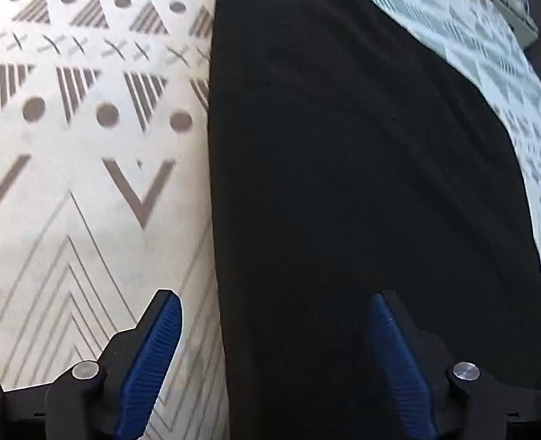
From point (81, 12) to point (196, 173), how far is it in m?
0.162

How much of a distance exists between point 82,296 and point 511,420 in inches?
6.67

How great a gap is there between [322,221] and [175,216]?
0.261 ft

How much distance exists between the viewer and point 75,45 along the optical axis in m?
0.209

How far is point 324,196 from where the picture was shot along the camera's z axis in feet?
0.556

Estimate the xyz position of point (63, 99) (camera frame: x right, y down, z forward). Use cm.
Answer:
(-12.4, -7.0, 19.0)

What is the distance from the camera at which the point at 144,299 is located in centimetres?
17.0

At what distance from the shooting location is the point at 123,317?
162 mm

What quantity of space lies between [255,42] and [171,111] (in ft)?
0.224

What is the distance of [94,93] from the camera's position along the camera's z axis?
202mm

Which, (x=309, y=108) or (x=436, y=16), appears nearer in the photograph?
(x=309, y=108)

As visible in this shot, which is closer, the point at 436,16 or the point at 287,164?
the point at 287,164

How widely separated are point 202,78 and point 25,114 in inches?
4.81

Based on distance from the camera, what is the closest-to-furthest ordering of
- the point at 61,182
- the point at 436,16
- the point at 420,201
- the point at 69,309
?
the point at 69,309 → the point at 61,182 → the point at 420,201 → the point at 436,16

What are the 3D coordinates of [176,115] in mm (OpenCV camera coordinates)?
(-59, -65, 222)

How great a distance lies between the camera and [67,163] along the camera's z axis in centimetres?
17.8

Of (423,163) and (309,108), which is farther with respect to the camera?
(423,163)

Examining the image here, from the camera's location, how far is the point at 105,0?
9.34 inches

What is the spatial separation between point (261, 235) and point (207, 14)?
21.9 centimetres

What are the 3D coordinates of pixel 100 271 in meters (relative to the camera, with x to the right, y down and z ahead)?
(-0.081, 0.025, 0.166)

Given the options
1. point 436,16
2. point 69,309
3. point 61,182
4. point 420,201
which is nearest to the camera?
point 69,309

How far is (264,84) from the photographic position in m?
0.184

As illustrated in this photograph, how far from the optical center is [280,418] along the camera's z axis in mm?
128
